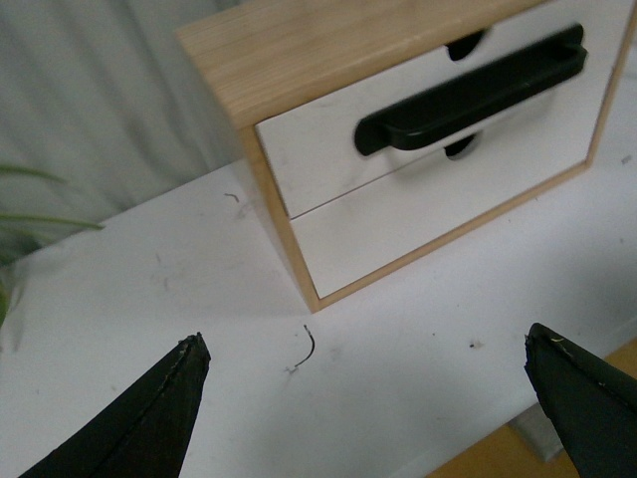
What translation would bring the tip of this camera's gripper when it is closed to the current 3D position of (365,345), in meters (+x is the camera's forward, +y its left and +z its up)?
(0.242, -0.032, -0.065)

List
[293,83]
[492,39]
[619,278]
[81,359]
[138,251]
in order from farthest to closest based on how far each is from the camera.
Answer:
[138,251]
[81,359]
[619,278]
[492,39]
[293,83]

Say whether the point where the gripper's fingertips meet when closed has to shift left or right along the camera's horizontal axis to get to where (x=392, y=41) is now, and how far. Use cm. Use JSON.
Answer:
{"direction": "right", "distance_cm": 4.0}

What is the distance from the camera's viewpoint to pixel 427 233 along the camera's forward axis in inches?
14.78

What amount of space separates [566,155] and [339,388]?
12.61 inches

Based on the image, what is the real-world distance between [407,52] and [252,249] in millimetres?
275

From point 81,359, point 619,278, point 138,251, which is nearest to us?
point 619,278

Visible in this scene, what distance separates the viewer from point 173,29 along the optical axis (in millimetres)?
446

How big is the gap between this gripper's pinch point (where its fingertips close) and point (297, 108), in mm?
178

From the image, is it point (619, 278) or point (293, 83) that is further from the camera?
point (619, 278)

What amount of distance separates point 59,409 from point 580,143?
0.563m

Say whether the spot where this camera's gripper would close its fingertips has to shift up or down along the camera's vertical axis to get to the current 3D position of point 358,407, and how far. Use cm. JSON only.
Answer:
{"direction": "down", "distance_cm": 10.6}

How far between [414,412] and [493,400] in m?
0.058

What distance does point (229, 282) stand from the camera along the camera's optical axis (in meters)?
0.430

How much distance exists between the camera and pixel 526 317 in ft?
1.088

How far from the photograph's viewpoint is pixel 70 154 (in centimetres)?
48.7

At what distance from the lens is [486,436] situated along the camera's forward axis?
0.278 m

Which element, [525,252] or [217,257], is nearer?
[525,252]

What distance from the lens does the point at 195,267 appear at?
0.457 m

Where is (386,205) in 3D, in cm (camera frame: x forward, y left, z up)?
(32.7, -5.6, 3.2)

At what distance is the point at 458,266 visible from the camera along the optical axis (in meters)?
0.381

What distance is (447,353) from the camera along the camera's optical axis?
325 millimetres

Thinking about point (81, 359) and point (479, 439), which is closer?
point (479, 439)

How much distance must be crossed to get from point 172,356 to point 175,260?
409 mm

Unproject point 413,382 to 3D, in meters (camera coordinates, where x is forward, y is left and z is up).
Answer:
(0.313, -0.075, -0.109)

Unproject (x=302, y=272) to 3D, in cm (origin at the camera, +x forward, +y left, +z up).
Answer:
(33.3, 1.3, -2.3)

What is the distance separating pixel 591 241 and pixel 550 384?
0.347 metres
